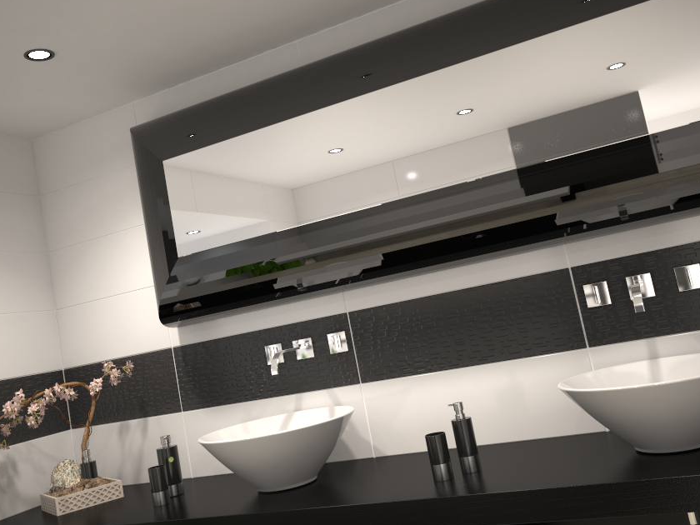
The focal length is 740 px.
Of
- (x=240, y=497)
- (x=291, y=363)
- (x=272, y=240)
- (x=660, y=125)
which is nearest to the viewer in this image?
(x=660, y=125)

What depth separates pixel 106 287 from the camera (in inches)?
133

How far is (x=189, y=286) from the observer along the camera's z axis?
2904mm

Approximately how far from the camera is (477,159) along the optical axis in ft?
7.88

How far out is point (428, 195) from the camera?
8.13ft

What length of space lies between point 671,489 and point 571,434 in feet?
2.41

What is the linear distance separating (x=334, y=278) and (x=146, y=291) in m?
1.03

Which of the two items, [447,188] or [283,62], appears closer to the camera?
[447,188]

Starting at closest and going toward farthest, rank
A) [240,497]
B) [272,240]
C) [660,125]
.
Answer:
[660,125] → [240,497] → [272,240]

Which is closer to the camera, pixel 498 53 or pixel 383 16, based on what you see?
pixel 498 53

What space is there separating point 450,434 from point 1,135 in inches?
96.1

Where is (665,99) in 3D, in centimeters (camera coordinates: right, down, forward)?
(93, -48, 217)

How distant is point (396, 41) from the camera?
2571 mm

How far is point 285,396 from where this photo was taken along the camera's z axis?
300cm

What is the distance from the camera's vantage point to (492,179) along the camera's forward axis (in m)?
2.39

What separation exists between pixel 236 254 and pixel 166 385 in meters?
0.81

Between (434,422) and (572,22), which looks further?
(434,422)

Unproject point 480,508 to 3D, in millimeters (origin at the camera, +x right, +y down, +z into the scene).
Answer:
(347, 655, 1996)

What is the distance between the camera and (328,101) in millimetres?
2635

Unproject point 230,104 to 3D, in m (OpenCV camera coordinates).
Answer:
(-0.46, -0.61, 2.84)

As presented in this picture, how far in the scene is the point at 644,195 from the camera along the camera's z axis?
88.2 inches

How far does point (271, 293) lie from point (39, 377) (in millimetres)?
1282

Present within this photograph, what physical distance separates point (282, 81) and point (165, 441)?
1.44 meters
